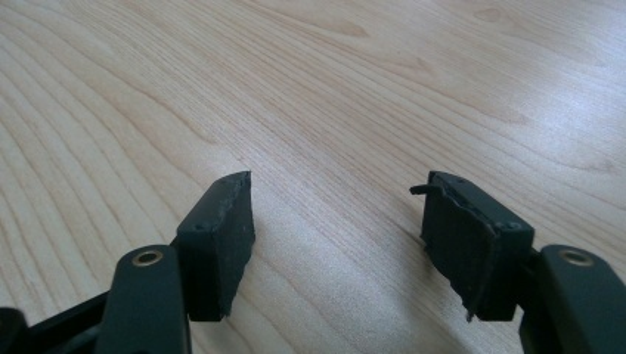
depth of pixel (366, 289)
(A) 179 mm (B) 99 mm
B
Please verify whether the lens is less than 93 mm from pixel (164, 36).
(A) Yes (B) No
B
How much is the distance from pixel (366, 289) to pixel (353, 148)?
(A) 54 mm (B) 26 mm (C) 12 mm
A
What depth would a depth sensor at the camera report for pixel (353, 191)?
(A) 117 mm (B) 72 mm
A
